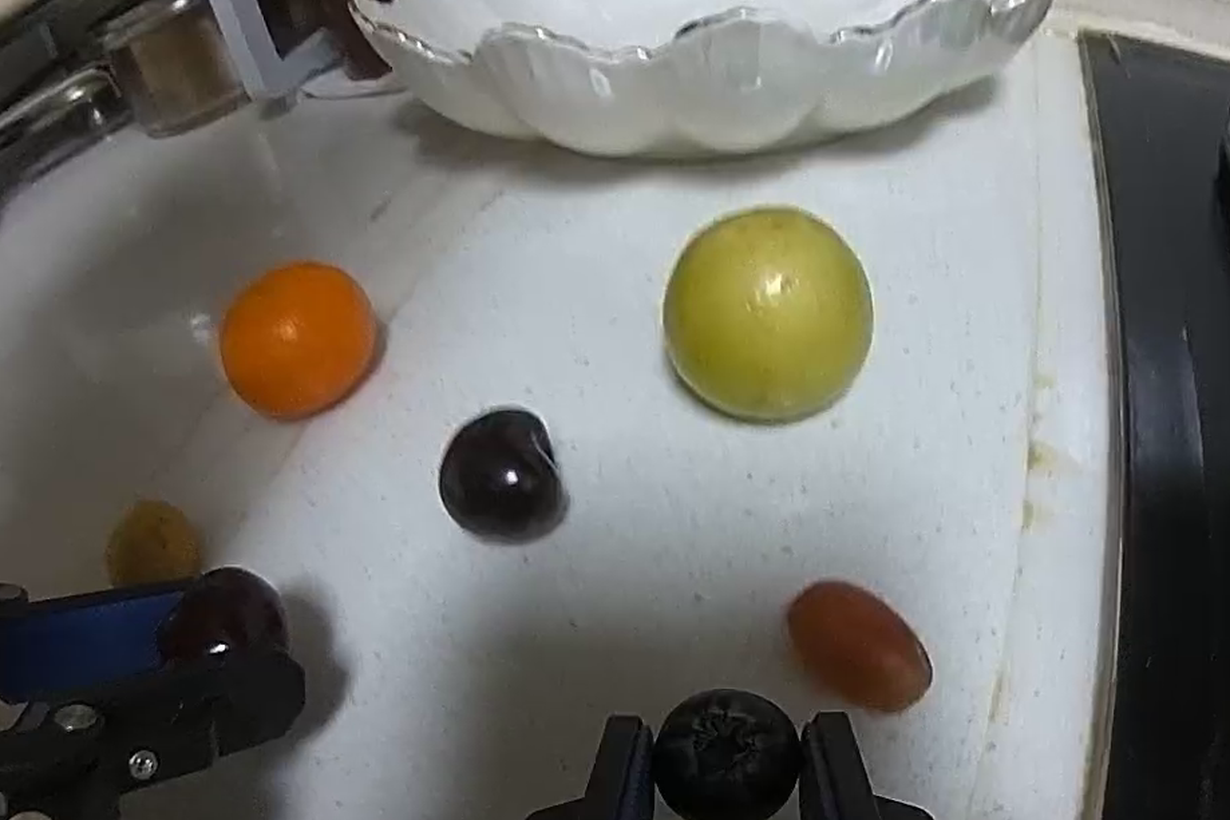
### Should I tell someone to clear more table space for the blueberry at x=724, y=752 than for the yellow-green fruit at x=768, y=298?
no

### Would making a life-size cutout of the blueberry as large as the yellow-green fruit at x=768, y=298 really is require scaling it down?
no

